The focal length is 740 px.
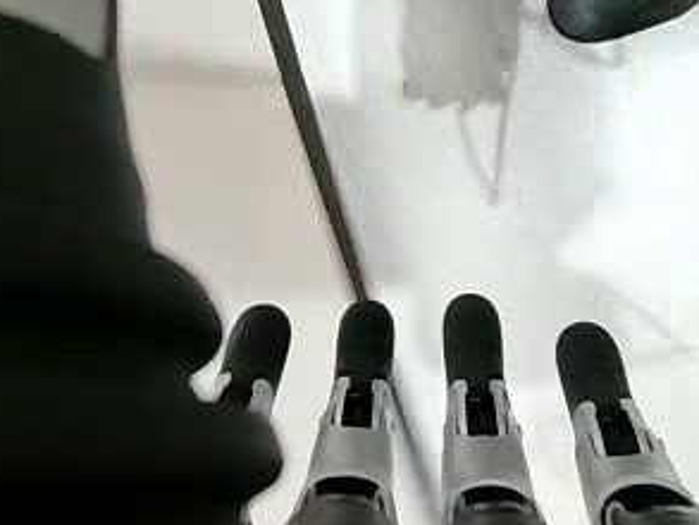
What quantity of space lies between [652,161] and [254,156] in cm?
29.6

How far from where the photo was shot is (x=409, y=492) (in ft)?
2.181

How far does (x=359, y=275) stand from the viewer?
638mm

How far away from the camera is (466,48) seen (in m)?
0.574

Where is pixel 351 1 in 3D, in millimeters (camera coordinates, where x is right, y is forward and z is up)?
(2, 591, 212)

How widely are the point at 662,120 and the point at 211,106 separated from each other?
0.328 metres

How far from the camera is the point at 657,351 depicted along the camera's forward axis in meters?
0.581

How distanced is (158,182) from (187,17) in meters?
0.126

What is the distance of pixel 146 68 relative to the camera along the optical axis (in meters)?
0.418

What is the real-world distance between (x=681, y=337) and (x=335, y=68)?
1.126 feet

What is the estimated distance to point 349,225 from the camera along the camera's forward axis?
632mm

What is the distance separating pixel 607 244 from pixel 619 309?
0.051m

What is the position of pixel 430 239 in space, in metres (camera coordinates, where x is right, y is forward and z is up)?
(0.068, 0.615, 0.019)

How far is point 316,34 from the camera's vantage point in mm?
605

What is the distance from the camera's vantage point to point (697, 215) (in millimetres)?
551

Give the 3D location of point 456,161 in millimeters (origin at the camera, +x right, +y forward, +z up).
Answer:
(87, 595, 82)

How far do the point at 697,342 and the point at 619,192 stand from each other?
12.7 cm

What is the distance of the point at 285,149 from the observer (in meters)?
0.559
